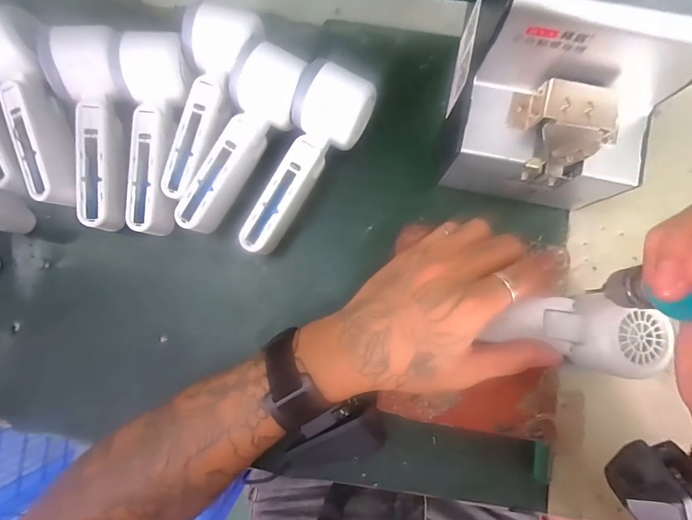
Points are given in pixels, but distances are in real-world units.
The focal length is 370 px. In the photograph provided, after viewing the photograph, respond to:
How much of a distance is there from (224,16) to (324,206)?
172 millimetres

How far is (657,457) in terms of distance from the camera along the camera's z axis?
19.2cm

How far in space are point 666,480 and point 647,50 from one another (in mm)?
245

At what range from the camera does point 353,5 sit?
353mm

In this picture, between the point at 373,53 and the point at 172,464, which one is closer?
the point at 172,464

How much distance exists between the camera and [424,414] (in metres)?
0.27

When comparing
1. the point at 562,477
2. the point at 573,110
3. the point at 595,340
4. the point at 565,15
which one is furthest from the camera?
the point at 562,477

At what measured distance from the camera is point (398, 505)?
0.40 meters

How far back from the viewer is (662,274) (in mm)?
153

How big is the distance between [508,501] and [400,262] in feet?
0.71

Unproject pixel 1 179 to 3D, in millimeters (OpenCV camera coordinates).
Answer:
(-271, -63, 290)

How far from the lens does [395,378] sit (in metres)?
0.23

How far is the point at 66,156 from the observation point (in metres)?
0.32

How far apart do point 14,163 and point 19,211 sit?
4.1 centimetres

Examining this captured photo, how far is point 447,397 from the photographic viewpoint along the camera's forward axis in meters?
0.27

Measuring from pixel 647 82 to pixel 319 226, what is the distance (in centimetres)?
26.0

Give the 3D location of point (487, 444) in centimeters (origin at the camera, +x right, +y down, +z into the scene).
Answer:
(11.5, 15.0, 30.0)

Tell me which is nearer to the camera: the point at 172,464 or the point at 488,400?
the point at 172,464

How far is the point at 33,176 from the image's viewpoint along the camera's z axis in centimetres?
28.9

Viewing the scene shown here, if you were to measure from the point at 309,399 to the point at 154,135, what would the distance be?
0.784ft

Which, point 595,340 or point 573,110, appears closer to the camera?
point 573,110

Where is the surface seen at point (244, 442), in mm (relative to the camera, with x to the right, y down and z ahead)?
(-67, 120, 243)

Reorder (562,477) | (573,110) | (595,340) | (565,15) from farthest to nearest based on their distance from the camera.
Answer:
(562,477) > (595,340) > (573,110) > (565,15)
